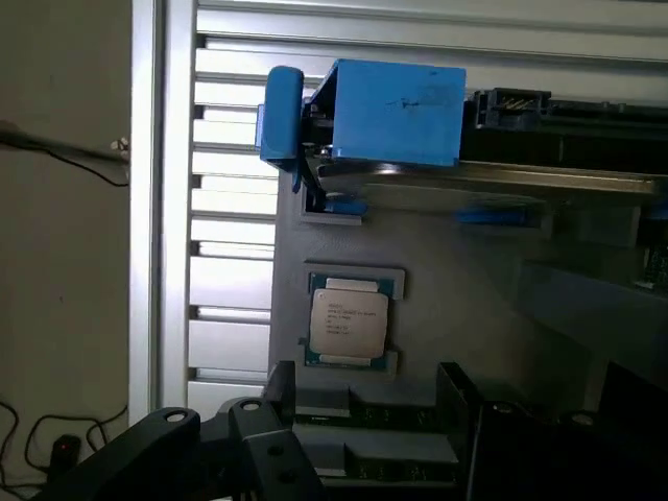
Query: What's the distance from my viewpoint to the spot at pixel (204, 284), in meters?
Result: Approx. 0.249 meters
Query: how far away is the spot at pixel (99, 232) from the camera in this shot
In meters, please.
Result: Approx. 1.088 meters
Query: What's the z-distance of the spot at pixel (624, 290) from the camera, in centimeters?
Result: Approx. 14.9 centimeters
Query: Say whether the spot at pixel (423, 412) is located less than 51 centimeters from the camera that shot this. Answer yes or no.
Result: Yes
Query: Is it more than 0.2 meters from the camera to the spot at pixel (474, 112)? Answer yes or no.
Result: No
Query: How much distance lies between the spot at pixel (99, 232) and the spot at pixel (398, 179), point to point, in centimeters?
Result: Approx. 117.9 centimeters
